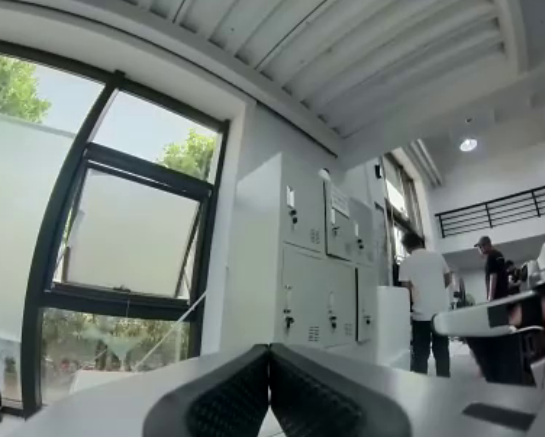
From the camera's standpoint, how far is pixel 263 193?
106.2cm

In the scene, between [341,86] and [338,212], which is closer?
[338,212]

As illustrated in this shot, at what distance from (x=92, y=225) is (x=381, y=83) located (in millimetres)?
2516

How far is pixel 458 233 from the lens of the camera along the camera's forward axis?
5.367 metres

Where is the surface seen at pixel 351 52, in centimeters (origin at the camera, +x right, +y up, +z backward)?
(62.7, 132.7, -150.0)

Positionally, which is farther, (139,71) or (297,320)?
(139,71)

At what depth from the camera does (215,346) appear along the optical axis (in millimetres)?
1032

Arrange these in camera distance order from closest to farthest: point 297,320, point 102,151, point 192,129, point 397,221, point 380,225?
point 297,320, point 102,151, point 192,129, point 380,225, point 397,221

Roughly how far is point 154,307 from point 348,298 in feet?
3.583

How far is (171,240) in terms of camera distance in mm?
1432

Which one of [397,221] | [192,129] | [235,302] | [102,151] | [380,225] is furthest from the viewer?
[397,221]

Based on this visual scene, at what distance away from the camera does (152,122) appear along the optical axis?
1488 mm

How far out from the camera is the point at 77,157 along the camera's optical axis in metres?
1.000

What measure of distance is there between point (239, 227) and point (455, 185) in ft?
24.494

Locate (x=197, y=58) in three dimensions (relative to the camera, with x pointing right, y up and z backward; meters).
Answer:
(-0.527, 1.167, -1.373)

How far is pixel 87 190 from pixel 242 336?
1274 mm

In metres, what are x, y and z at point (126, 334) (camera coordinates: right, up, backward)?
(-0.872, -0.680, -1.050)

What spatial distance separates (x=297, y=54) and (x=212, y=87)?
73.0 cm

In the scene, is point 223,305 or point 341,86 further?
point 341,86

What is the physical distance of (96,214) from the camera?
3.767 ft

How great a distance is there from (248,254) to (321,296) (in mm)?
390

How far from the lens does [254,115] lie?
5.492 feet

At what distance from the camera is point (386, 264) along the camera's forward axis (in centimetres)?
245.2
